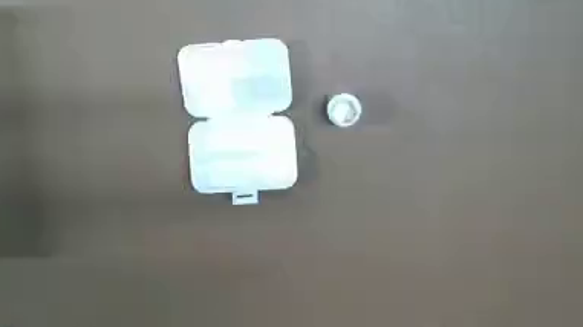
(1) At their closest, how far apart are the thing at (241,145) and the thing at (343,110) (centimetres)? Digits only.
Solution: 3.6
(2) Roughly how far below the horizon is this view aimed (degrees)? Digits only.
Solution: 77
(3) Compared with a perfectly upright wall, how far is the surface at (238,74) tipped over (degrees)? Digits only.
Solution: 79
